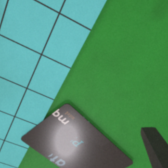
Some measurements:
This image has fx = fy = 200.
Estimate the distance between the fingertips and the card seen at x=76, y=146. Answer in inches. approx. 2.7 inches
